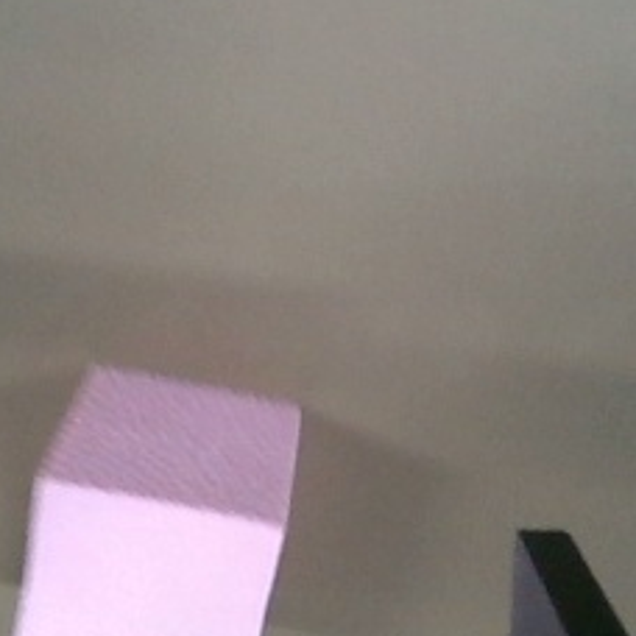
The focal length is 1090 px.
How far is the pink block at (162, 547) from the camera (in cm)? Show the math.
True size: about 5.7 cm
Opposite edges: (30, 521), (274, 569)
Apparent size = sqrt((274 - 30)^2 + (569 - 521)^2) = 249 px
Depth = focal length * true size / apparent size = 1090 * 5.7 / 249 = 25.0 cm
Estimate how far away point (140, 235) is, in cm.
28.9
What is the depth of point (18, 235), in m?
0.29
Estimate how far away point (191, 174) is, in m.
0.28
